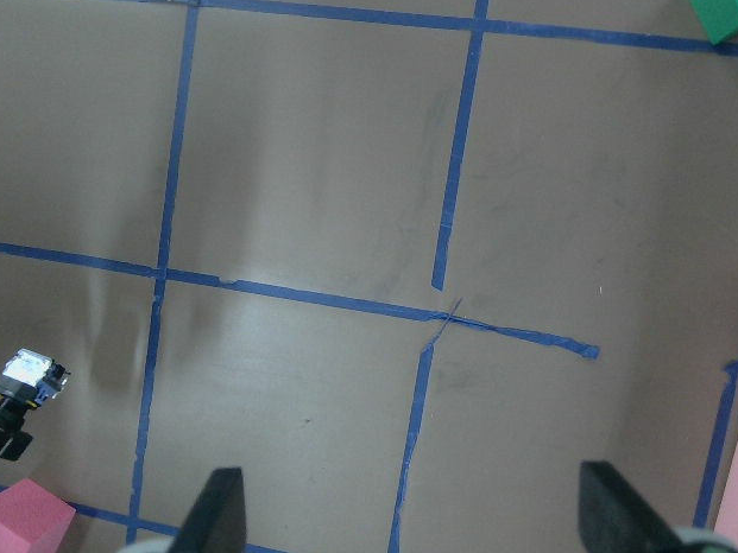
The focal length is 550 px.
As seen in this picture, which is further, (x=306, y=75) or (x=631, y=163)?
(x=306, y=75)

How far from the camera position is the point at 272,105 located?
467 millimetres

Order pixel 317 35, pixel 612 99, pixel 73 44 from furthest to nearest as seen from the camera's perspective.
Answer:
1. pixel 73 44
2. pixel 317 35
3. pixel 612 99

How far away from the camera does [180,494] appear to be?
0.500 meters

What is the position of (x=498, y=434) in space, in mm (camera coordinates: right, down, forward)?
(107, 131, 457)

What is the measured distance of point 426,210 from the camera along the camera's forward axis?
0.454m

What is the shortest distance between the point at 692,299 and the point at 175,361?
1.425ft

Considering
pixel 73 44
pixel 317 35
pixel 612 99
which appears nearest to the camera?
pixel 612 99

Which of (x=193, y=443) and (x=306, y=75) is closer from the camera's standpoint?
(x=306, y=75)

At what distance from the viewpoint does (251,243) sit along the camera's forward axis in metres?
0.478

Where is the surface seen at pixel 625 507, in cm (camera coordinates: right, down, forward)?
(5.6, 5.0, 12.0)

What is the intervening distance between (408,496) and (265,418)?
14.0 centimetres

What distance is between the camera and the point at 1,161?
0.507 meters

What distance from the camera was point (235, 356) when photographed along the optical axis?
48.6cm

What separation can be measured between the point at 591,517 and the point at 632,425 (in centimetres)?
34.6

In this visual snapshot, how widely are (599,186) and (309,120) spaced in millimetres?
241

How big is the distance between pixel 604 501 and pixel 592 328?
33.6 cm

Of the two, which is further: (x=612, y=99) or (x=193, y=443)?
(x=193, y=443)

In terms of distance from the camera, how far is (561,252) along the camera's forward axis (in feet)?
1.451

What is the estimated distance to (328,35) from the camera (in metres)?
0.457

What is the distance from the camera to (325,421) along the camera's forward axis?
477 mm

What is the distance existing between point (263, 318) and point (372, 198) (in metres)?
0.141

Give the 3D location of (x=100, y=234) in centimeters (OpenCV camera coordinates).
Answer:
(-24.3, -3.8, 49.8)
